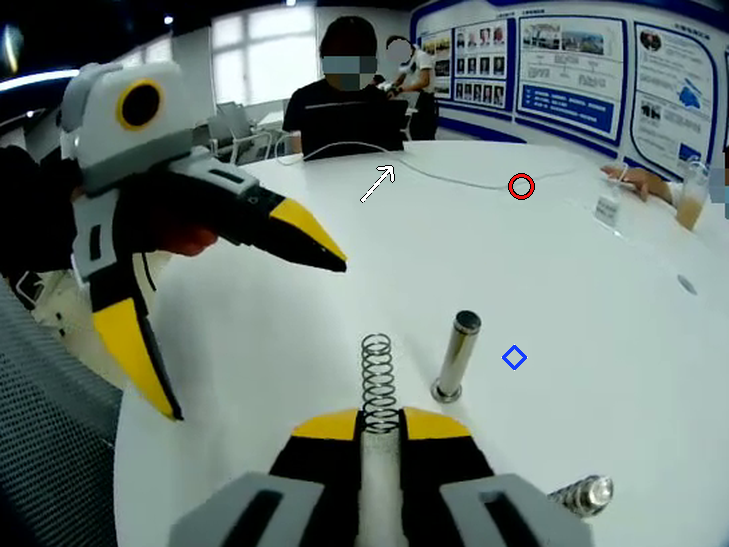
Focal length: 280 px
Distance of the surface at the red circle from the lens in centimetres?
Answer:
I'd say 41.0 cm.
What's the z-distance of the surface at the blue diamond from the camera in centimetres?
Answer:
15.4 cm, roughly.
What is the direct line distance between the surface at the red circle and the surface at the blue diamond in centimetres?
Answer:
36.8 cm or so.
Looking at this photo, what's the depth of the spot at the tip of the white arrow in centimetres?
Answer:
The depth is 48.6 cm.
